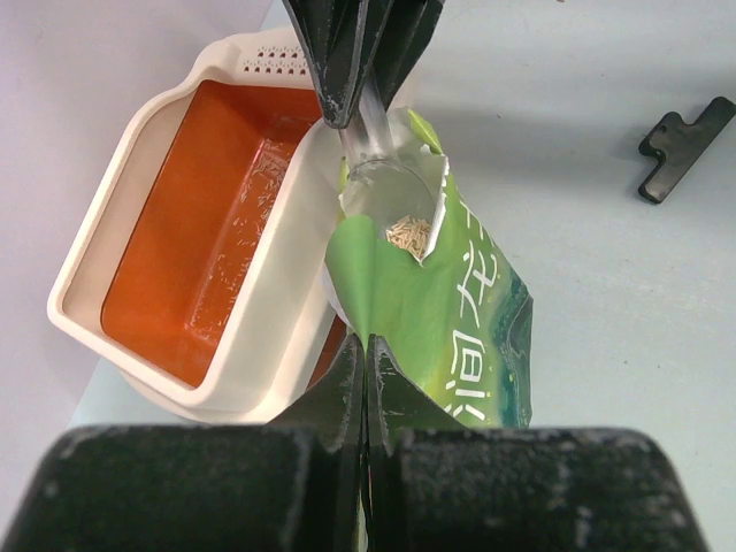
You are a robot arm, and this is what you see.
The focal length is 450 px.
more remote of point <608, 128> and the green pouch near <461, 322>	Point <608, 128>.
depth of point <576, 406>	0.37 m.
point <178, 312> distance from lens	0.56 m.
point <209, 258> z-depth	0.57 m.
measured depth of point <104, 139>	0.54 m.
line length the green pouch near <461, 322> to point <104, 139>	0.53 m.
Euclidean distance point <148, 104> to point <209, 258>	0.19 m.
